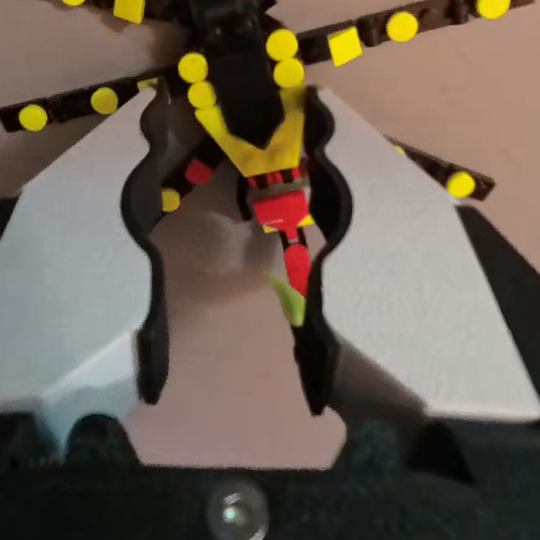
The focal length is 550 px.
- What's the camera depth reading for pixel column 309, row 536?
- approx. 5.6 cm
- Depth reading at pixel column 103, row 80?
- approx. 15.5 cm
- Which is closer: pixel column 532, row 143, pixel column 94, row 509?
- pixel column 94, row 509
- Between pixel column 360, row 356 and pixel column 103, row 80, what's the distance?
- approx. 12.4 cm
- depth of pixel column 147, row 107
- approx. 11.3 cm
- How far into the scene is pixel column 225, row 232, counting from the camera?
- approx. 19.5 cm
